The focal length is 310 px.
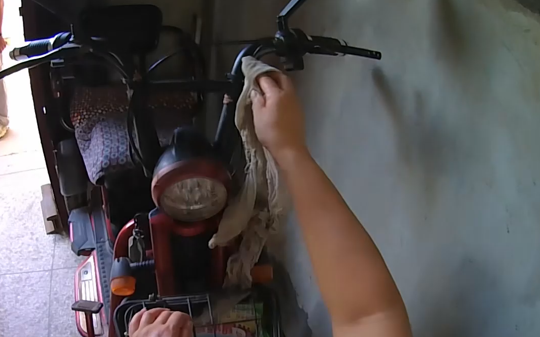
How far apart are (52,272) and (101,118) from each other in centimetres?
69.0

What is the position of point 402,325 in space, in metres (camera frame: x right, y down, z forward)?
(0.136, 0.139, 0.254)

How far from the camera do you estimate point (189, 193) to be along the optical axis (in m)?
0.453

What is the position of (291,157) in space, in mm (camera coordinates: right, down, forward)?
(25, -13, 353)

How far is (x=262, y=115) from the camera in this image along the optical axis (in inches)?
15.03

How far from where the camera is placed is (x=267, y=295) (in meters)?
0.523

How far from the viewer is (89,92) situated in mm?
1064

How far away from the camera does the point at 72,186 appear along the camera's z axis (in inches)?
42.93

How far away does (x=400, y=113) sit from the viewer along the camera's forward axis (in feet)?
1.787

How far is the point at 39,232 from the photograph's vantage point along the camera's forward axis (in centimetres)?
114.8

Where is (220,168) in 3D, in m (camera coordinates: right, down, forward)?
(-0.065, 0.000, 0.413)

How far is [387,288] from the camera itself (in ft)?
0.913

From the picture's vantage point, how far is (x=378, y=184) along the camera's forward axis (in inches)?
23.49
